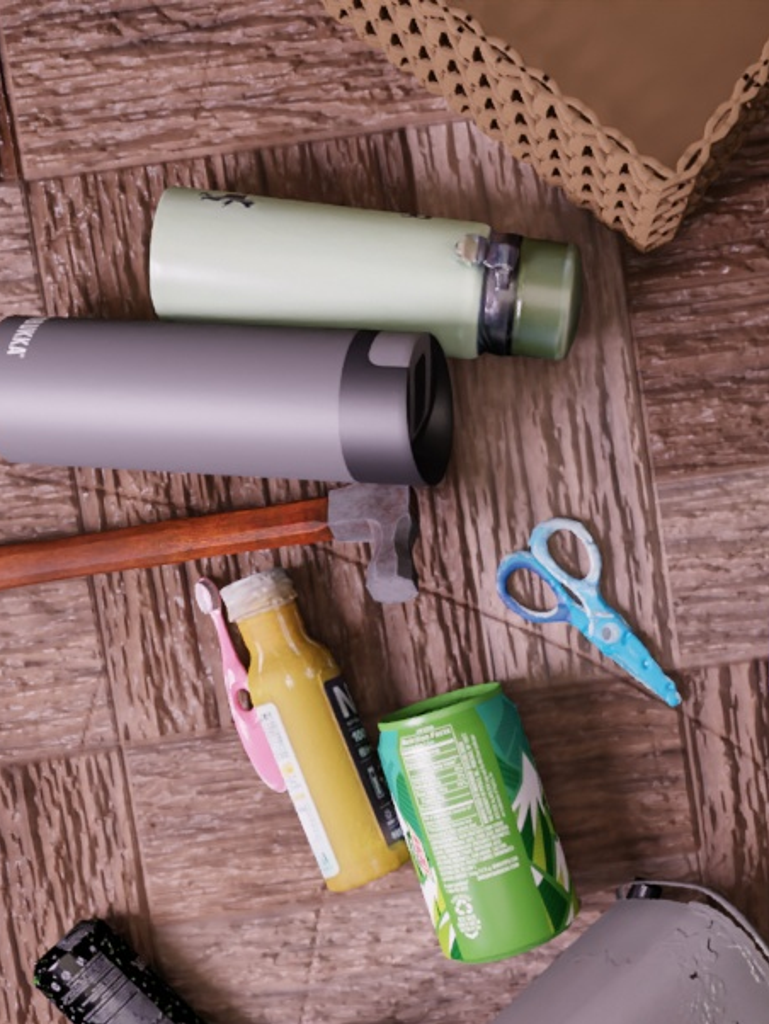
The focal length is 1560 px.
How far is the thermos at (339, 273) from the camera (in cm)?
86.5
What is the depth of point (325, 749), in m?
0.875
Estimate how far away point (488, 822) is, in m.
0.852
